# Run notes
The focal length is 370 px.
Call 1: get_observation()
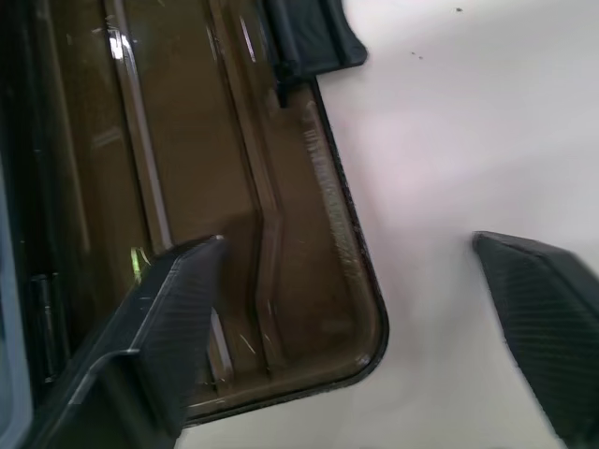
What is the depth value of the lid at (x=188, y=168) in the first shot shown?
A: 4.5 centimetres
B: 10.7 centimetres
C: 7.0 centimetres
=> B: 10.7 centimetres
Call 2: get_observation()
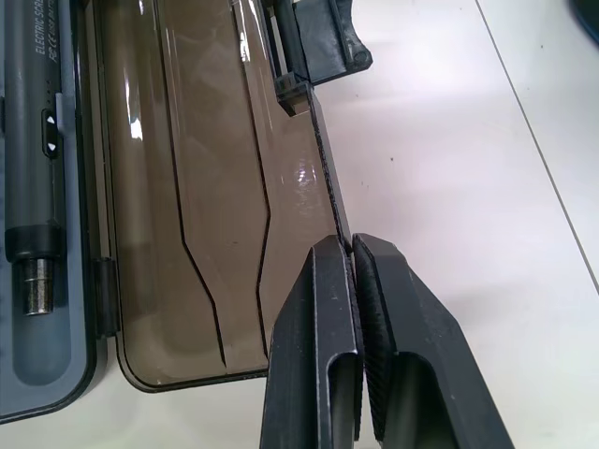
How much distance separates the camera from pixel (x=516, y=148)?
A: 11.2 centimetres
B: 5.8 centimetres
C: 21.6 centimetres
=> C: 21.6 centimetres
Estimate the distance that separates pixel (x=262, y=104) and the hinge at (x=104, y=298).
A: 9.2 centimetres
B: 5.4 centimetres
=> A: 9.2 centimetres
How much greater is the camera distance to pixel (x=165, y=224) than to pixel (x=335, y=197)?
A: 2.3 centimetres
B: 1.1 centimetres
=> A: 2.3 centimetres
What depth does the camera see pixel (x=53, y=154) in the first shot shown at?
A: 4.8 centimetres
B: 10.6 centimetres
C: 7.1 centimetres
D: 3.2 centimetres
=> B: 10.6 centimetres
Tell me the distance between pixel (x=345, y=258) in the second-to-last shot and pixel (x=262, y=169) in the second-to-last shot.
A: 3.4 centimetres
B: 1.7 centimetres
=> A: 3.4 centimetres
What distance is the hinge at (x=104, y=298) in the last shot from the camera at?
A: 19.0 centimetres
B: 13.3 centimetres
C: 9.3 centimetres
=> B: 13.3 centimetres
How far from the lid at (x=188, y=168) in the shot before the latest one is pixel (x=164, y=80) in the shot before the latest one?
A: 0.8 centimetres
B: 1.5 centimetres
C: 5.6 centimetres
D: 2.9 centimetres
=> D: 2.9 centimetres
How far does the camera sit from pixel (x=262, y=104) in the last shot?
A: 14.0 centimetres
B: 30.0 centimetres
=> A: 14.0 centimetres
